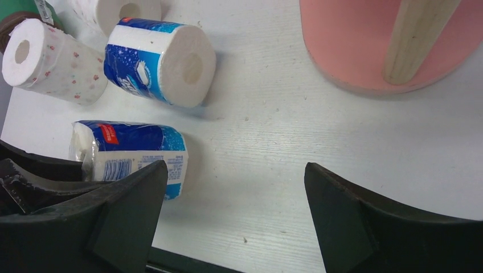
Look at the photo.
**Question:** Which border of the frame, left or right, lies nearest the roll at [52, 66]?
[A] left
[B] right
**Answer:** A

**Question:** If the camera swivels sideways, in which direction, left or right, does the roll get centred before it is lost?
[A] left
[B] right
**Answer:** A

